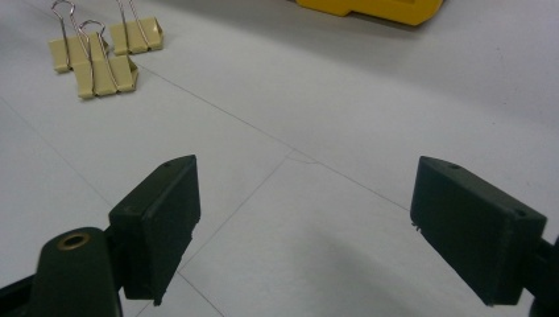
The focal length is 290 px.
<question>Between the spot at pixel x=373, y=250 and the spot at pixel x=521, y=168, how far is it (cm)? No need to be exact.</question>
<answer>10 cm.</answer>
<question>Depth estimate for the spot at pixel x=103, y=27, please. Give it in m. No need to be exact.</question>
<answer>0.29 m.</answer>
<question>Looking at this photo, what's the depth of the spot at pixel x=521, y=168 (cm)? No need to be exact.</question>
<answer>16 cm.</answer>
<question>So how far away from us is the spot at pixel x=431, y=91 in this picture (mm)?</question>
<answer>203 mm.</answer>
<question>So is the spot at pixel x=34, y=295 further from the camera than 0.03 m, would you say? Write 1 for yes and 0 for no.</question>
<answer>1</answer>
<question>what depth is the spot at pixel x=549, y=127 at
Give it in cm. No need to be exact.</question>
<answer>18 cm.</answer>
